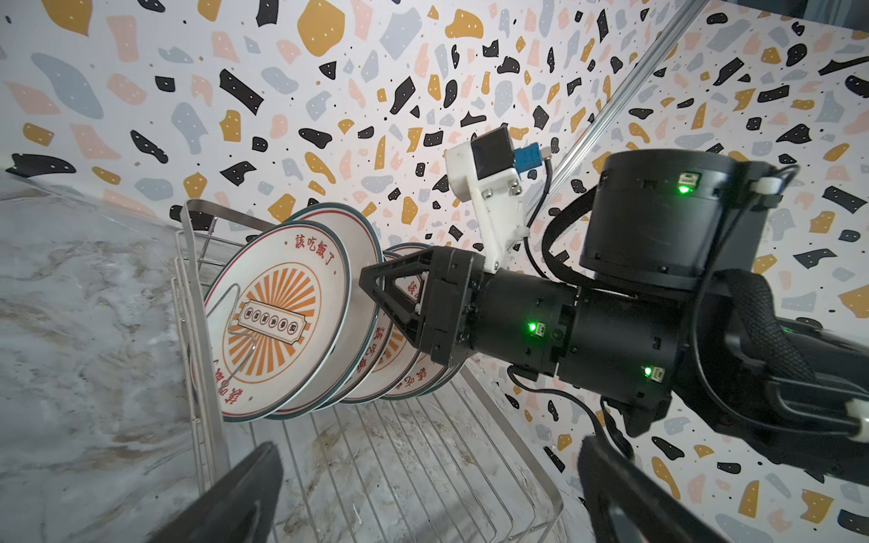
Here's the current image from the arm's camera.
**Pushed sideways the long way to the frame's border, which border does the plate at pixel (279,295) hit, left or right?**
right

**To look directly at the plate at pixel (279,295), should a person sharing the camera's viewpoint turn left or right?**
left

